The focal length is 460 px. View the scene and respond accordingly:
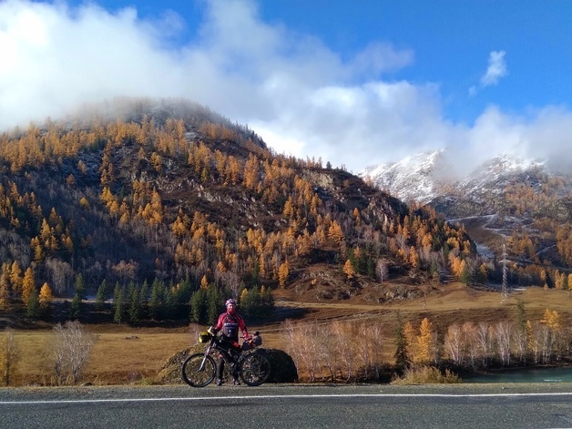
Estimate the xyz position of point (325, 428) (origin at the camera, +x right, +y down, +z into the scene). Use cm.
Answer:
(85, 457, 979)

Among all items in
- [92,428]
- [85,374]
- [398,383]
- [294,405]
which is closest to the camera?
[92,428]

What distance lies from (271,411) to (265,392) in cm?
256

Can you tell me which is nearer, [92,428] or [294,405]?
[92,428]

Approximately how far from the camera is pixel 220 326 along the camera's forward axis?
16.7m

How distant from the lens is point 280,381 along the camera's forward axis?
18.5 meters

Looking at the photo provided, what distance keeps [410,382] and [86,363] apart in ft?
227

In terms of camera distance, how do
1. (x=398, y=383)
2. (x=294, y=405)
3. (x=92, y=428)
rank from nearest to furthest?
(x=92, y=428)
(x=294, y=405)
(x=398, y=383)

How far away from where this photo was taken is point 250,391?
13.9 m

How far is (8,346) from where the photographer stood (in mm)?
64177

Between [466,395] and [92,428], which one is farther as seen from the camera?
[466,395]

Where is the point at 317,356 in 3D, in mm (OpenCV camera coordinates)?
(5047, 22749, 73251)

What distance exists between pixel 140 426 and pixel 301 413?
11.8 feet

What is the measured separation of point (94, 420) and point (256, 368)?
23.8 ft

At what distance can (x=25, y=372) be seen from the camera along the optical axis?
6849 cm

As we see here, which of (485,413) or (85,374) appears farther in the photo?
(85,374)

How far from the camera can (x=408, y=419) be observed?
10681 millimetres

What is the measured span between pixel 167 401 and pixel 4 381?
60.4 meters

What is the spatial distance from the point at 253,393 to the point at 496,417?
255 inches

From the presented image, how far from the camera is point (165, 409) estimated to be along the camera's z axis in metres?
11.3

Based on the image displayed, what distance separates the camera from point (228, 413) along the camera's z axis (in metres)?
11.0

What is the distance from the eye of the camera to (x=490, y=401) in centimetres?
1297

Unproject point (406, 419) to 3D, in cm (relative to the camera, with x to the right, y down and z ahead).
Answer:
(282, 481, 1068)
